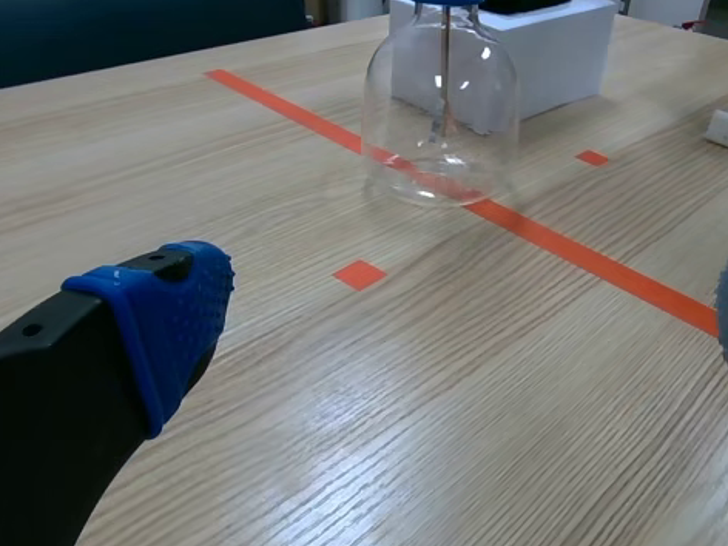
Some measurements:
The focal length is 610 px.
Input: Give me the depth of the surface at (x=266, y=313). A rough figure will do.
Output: Roughly 28 cm.
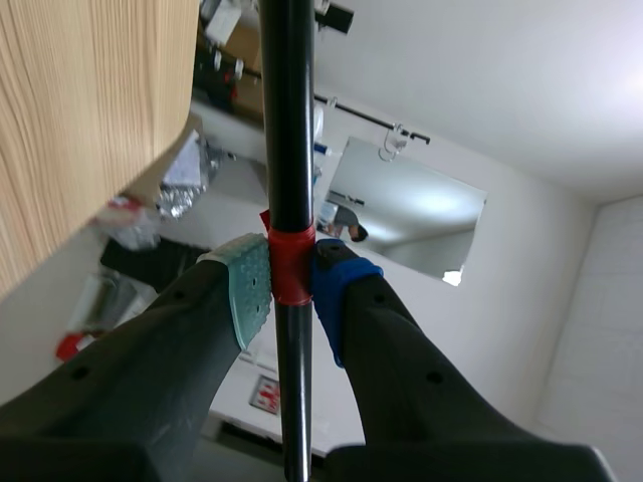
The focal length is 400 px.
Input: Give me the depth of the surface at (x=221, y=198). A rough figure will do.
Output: Roughly 231 cm.
